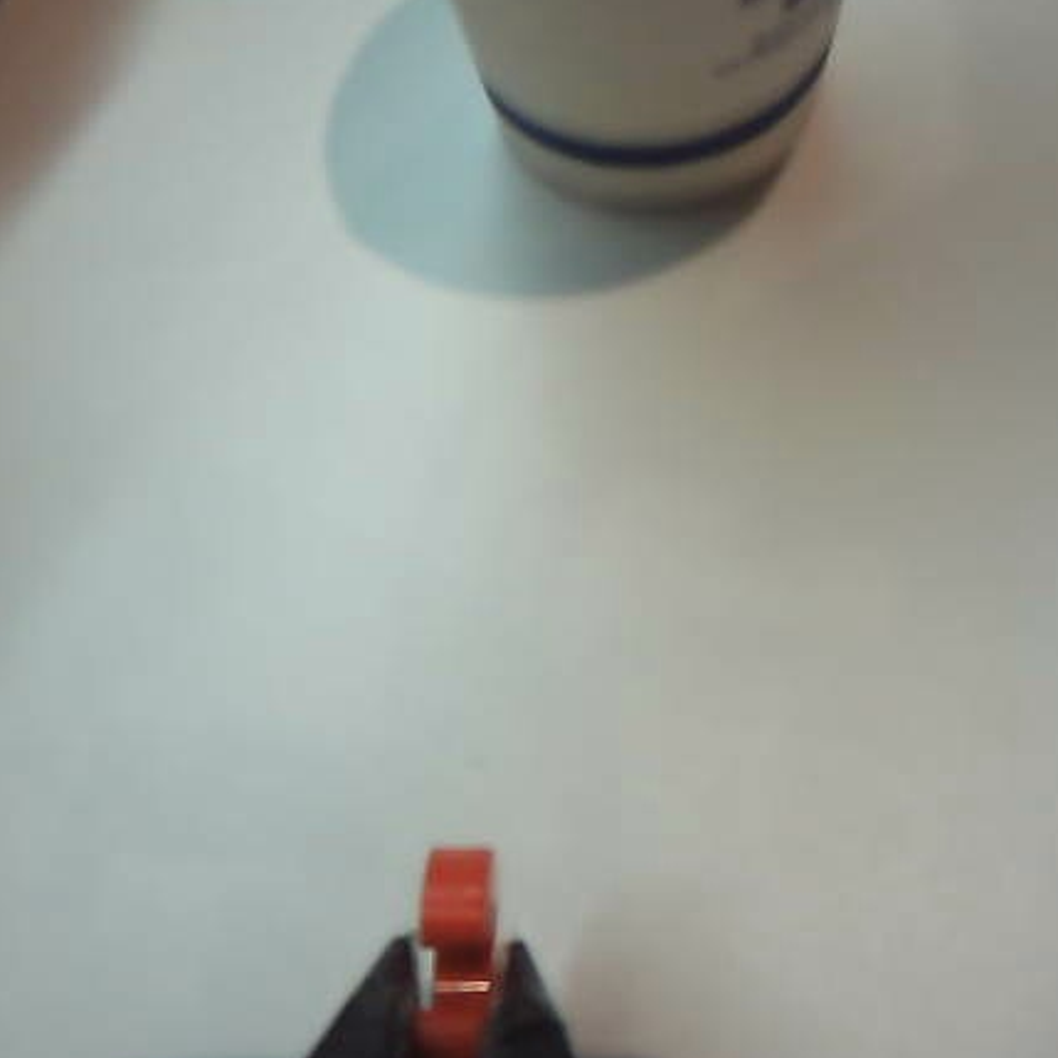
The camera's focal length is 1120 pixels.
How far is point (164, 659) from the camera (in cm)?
15.1
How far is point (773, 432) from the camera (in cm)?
15.4
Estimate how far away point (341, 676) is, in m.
0.147
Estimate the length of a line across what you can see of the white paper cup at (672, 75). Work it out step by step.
Actual size ≈ 4.7 cm
Edges: (482, 75), (820, 75)
Size in the image = 820 − 482 = 338 px
